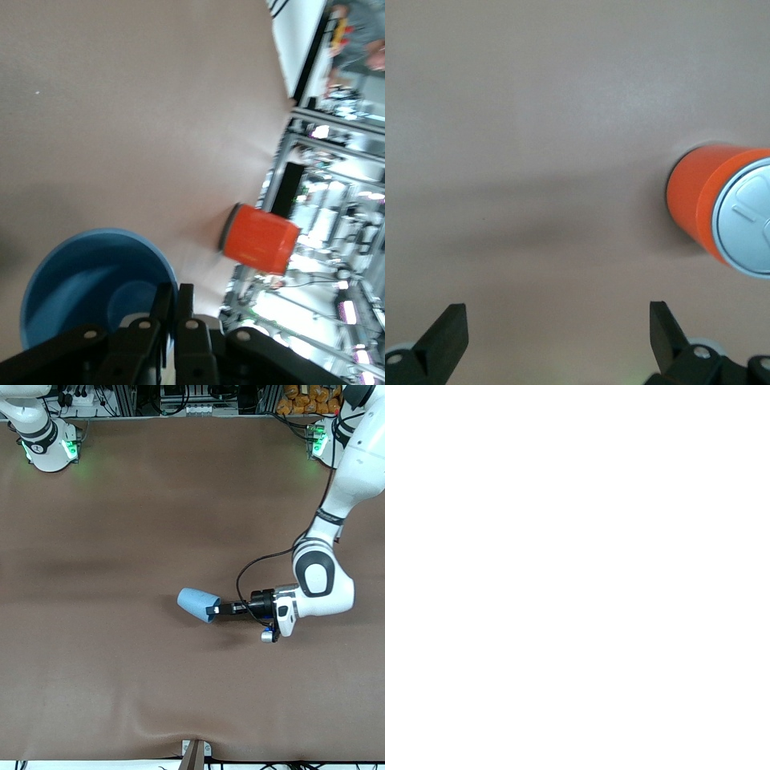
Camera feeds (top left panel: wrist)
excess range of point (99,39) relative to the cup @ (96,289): 2.2 in
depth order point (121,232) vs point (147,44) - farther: point (147,44)
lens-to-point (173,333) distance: 5.4 in
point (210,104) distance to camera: 20.2 in
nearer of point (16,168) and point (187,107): point (16,168)
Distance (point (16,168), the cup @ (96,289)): 4.1 in
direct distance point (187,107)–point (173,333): 13.8 in
